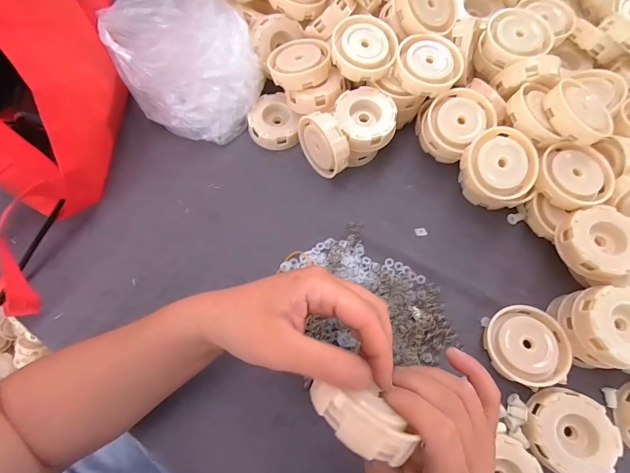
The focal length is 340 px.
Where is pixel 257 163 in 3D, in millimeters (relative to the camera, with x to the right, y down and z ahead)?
(-65, -85, 387)

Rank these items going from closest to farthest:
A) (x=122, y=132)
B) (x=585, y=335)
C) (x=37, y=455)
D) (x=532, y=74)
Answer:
(x=37, y=455)
(x=585, y=335)
(x=532, y=74)
(x=122, y=132)

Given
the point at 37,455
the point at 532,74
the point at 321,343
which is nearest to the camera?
the point at 321,343

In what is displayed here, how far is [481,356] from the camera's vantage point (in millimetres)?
319

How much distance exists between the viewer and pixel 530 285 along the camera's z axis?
34.7 cm

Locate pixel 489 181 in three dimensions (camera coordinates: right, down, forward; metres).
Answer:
(0.165, -0.052, 0.313)

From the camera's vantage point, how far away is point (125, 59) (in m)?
0.30

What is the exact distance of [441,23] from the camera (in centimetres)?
35.0

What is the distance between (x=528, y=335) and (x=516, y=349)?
0.02 metres

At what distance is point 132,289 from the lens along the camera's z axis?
33.3cm

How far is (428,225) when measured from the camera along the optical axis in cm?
36.2

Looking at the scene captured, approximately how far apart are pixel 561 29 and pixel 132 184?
1.704 ft

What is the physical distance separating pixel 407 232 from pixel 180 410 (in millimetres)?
274

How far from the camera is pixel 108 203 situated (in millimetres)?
366

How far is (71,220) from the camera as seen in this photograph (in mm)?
348

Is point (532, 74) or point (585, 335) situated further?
point (532, 74)

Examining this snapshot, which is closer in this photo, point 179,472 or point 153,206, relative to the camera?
point 179,472

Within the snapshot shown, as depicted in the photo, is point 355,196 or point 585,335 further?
point 355,196

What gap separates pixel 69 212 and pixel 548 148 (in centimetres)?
47.8

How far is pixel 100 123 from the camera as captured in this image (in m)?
0.34

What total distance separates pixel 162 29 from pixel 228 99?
0.294 ft

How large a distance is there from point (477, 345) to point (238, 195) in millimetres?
287

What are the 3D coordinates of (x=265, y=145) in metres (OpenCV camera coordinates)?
(-0.056, -0.105, 0.384)
